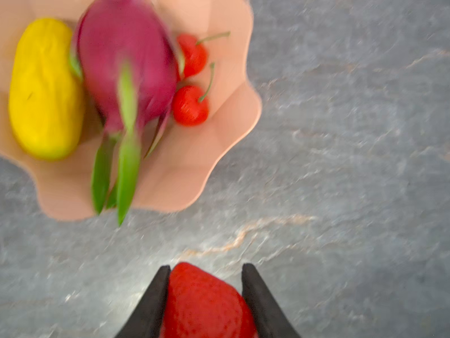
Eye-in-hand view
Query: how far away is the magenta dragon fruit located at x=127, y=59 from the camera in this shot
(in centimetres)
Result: 13.7 centimetres
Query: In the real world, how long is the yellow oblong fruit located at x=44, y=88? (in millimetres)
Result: 117 millimetres
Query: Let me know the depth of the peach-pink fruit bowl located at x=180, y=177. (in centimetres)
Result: 18.3 centimetres
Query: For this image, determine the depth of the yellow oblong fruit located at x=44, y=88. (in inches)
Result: 5.8 inches
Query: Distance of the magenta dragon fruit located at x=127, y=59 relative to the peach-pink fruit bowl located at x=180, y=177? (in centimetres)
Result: 9.9 centimetres
